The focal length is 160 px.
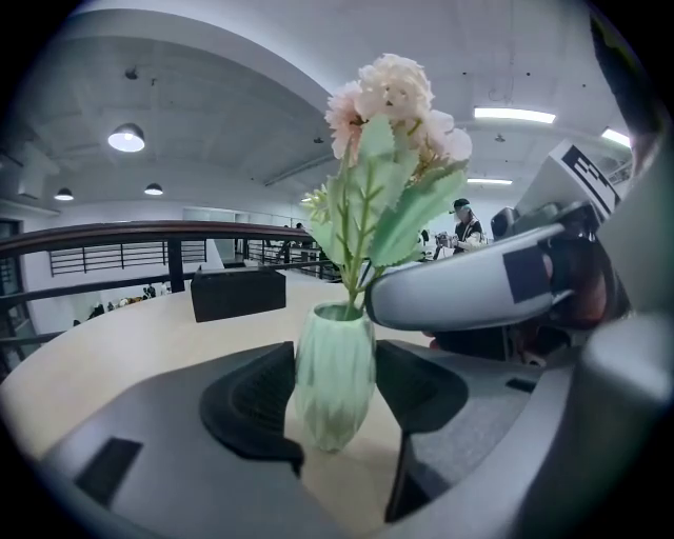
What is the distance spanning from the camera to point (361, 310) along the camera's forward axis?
88 mm

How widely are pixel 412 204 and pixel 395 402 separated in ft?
0.338

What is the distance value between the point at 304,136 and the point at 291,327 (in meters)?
4.122

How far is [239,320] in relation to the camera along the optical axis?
0.948 feet

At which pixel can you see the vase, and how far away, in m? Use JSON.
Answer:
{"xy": [335, 372], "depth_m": 0.071}

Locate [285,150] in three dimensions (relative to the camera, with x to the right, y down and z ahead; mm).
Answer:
(-1311, -3039, 3406)

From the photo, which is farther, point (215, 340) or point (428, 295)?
point (215, 340)

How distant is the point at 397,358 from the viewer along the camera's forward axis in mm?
68

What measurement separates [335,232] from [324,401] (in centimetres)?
9.2

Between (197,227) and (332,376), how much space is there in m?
0.785

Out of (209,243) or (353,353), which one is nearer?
(353,353)

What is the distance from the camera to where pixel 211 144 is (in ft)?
8.368

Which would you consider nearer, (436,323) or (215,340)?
(436,323)

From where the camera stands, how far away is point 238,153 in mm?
3161

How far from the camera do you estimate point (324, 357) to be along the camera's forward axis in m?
0.072

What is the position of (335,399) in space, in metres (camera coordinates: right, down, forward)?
(-0.001, 0.070, 0.071)

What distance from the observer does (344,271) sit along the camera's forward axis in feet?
0.290

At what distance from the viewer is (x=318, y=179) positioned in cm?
502.8
